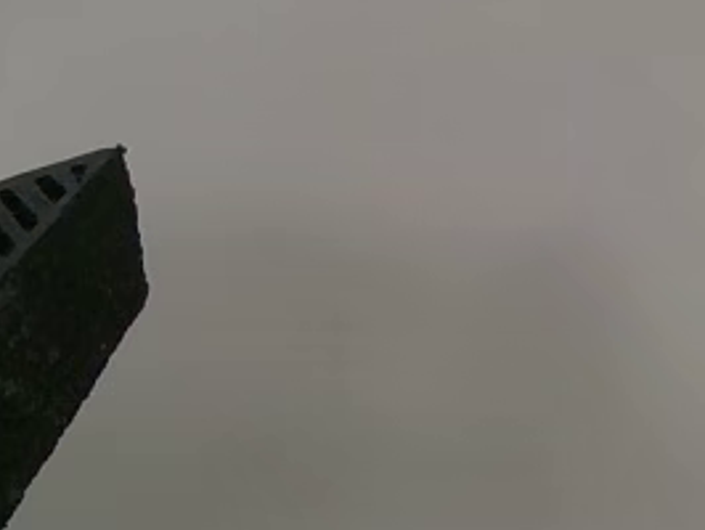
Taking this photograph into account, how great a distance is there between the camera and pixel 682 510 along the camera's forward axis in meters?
0.267

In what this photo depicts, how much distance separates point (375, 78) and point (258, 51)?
4.5 cm

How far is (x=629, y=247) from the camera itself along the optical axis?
1.035 feet

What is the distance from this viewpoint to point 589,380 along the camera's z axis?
293mm

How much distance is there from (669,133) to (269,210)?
134 millimetres

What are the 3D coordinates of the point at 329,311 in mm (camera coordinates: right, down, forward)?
(-6, 13, 318)

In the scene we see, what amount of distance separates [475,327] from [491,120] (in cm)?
8.1

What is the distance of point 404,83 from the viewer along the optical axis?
0.365 meters

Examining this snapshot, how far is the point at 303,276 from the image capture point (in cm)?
32.6

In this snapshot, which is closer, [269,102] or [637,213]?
[637,213]

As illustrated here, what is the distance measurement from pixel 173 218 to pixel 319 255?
0.050m

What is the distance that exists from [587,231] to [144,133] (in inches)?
6.04

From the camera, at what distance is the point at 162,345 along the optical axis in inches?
12.63

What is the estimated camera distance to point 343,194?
1.122 feet

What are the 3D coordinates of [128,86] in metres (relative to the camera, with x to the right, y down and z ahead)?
(-0.077, -0.063, 0.381)

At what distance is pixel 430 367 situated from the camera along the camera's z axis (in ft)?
0.994

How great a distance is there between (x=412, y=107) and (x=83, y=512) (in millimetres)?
162

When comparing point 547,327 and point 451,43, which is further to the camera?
point 451,43

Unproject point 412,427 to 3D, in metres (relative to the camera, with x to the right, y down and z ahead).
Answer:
(0.017, 0.045, 0.293)

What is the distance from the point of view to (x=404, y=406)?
297 millimetres

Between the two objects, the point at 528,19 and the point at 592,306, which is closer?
the point at 592,306
